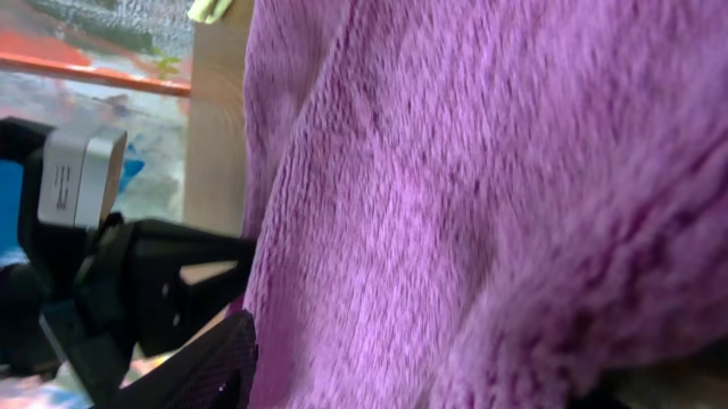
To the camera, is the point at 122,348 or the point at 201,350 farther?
the point at 122,348

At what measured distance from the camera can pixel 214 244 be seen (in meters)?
0.215

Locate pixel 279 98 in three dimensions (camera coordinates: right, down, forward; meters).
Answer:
(-0.047, -0.060, 0.211)

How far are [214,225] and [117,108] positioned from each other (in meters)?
0.737

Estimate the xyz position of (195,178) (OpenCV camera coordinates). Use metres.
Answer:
(-0.295, -0.043, 0.656)

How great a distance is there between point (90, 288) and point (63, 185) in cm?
4.6

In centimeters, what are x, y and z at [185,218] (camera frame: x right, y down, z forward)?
(-36.9, 3.4, 77.7)

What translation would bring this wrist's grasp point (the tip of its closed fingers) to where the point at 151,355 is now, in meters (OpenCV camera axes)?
(-0.113, 0.048, 0.104)

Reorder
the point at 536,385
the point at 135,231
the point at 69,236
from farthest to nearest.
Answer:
the point at 135,231, the point at 69,236, the point at 536,385

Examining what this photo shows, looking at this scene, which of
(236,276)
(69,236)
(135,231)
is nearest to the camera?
(69,236)

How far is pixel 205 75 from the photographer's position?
1.926ft

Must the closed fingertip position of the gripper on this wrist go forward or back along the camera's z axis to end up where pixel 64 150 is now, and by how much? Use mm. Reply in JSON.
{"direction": "forward", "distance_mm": 60}

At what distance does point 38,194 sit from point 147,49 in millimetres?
977

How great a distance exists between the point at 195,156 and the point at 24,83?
56.8cm

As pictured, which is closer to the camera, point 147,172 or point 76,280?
point 76,280

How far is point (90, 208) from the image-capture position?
16.3 centimetres

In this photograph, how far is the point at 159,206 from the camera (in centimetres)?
110.4

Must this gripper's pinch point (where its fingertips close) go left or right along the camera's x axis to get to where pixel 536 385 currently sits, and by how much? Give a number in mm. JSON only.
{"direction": "right", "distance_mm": 31}

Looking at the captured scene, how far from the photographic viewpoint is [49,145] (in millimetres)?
154

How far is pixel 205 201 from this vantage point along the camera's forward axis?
0.539 metres

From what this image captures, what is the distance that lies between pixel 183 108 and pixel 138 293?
3.243ft

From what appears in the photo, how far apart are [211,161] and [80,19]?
27.50 inches

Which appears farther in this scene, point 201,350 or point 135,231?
point 135,231

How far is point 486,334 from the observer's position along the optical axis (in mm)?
85

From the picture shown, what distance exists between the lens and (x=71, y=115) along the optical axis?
3.052 feet

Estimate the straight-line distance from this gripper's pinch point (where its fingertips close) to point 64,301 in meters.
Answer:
0.142

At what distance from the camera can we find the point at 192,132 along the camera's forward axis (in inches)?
27.91
